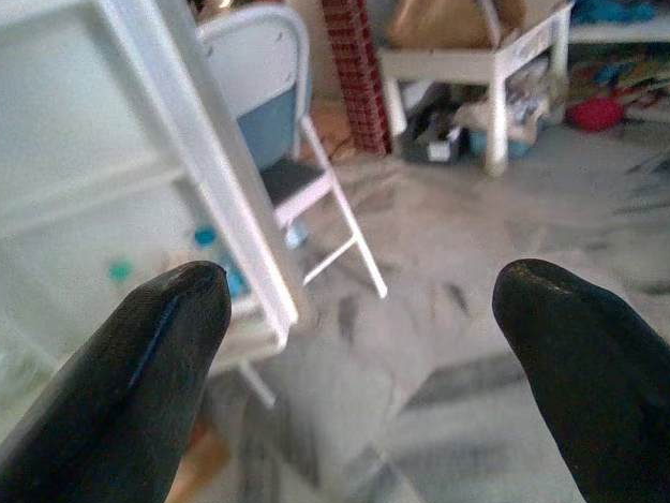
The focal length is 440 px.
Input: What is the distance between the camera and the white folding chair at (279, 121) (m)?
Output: 0.911 m
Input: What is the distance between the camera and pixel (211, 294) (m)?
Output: 0.092 m
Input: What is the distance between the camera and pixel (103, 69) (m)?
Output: 0.487 m
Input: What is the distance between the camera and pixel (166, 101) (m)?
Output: 0.459 m
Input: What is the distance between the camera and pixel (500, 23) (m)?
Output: 1.243 m
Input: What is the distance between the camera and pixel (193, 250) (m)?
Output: 0.660 m
